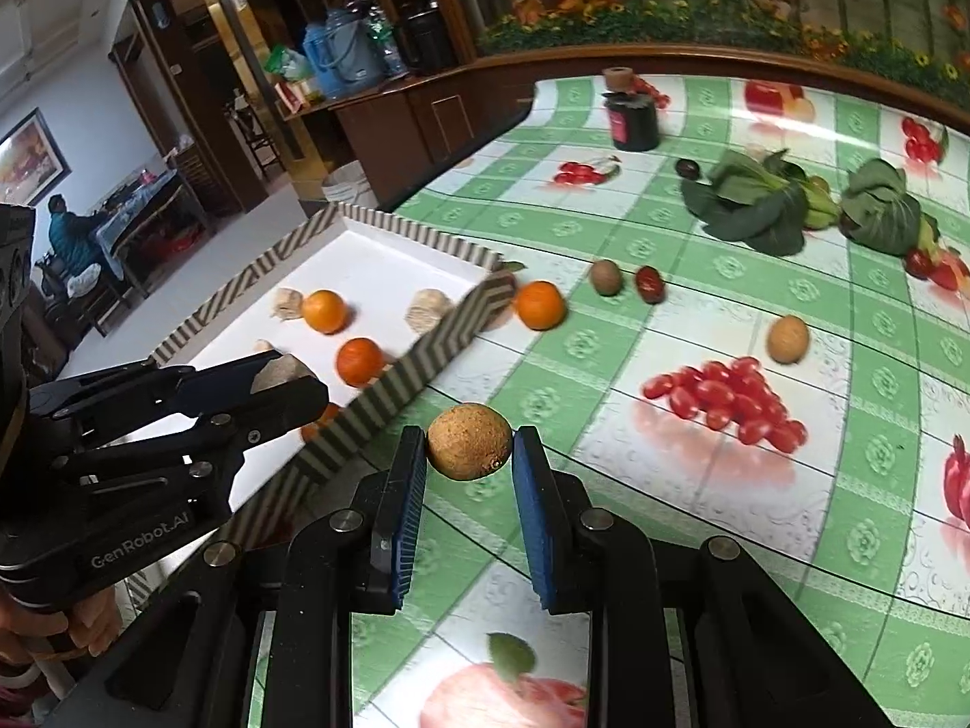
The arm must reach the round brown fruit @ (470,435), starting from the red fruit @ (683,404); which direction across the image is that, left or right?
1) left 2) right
1) left
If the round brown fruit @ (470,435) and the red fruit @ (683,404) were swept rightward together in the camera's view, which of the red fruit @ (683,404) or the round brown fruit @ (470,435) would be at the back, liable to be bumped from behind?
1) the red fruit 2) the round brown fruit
2) the round brown fruit
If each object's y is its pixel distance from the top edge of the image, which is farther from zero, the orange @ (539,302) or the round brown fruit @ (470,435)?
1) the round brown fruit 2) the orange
1) the round brown fruit
